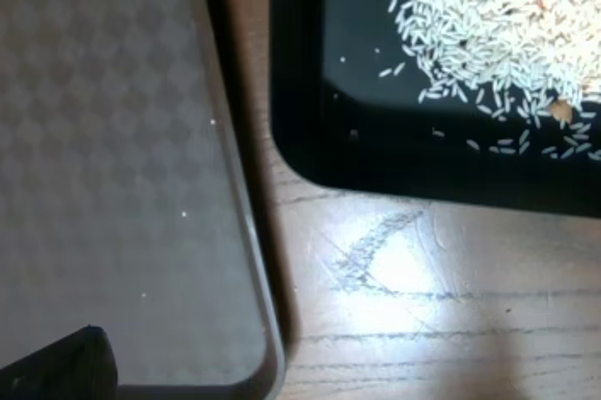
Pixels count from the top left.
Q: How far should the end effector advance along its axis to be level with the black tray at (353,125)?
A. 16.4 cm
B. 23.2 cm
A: A.
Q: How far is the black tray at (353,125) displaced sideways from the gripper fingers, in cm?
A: left by 1.3 cm
